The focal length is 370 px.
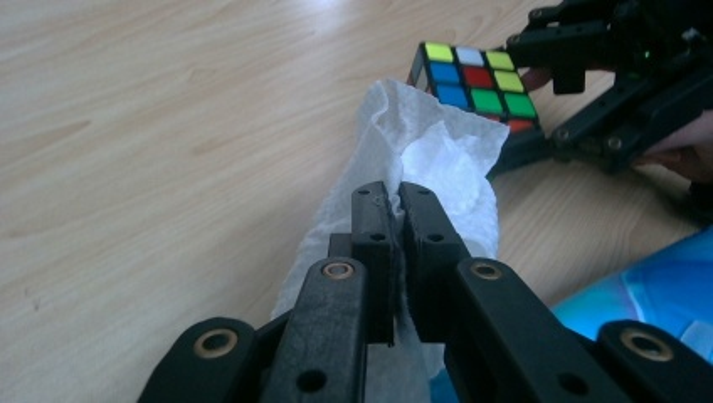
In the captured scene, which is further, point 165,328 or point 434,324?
point 165,328

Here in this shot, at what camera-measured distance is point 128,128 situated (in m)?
0.21

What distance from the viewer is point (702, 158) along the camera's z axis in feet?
0.69

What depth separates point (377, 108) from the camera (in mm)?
142

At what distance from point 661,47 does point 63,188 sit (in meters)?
0.30

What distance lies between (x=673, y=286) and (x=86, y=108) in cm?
30.9

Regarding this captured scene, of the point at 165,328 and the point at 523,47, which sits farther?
the point at 523,47

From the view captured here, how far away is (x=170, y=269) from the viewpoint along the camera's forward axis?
0.570 ft

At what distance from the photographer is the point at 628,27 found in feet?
0.60

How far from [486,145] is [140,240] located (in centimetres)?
16.8

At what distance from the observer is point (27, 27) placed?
24.4 centimetres

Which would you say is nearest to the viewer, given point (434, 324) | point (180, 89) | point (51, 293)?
point (434, 324)

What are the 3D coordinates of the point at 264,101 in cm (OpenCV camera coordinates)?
(-6.2, -6.8, 24.5)

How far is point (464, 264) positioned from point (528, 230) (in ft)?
0.57

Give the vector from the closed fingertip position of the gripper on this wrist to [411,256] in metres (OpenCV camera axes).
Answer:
(0.003, 0.005, -0.030)

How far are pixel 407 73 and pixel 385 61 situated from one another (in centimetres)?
2.0

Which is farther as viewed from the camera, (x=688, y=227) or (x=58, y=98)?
(x=688, y=227)

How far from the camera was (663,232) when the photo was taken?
246 mm

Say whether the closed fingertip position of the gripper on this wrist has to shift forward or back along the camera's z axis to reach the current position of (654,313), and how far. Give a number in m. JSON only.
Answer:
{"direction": "forward", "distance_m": 0.019}

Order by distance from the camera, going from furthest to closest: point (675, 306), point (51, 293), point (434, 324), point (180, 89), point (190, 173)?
point (180, 89) → point (190, 173) → point (51, 293) → point (675, 306) → point (434, 324)

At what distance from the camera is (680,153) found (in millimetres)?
220

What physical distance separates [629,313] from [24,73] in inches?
13.32

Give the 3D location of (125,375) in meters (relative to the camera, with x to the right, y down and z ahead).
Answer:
(-0.094, 0.071, 0.148)

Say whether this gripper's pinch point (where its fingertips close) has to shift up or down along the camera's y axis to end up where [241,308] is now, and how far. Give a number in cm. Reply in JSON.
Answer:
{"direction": "down", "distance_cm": 4.2}

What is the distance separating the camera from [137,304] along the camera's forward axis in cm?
16.3

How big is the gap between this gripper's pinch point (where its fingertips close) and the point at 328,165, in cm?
11.9

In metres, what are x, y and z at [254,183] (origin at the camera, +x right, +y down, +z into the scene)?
(-0.058, -0.010, 0.209)
